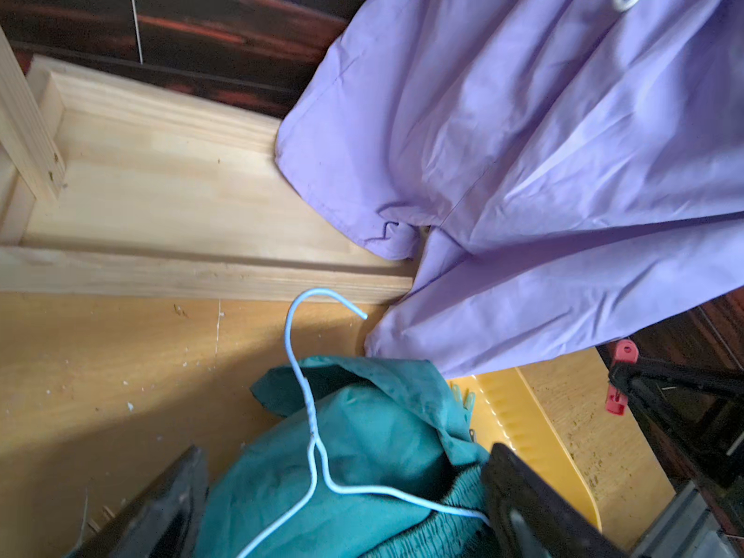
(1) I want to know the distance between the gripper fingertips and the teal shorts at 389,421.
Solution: About 15.6 cm from the teal shorts at 389,421.
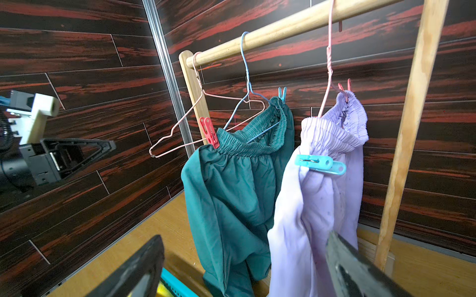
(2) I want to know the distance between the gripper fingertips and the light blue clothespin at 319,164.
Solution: About 11.4 cm from the light blue clothespin at 319,164.
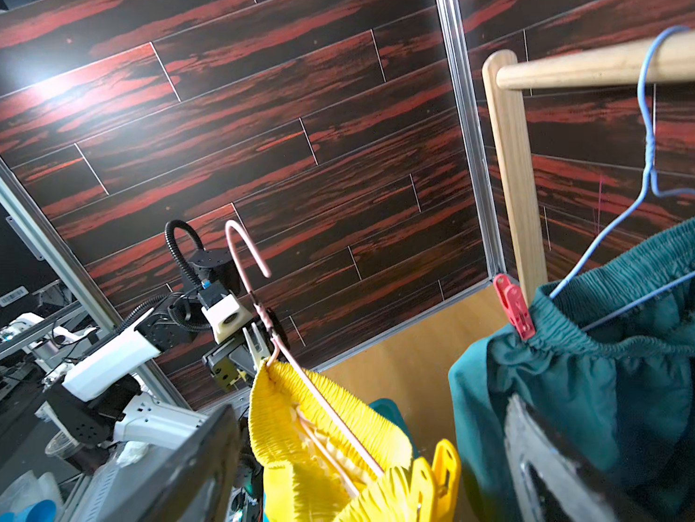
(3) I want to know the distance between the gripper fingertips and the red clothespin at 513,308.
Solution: About 20.3 cm from the red clothespin at 513,308.
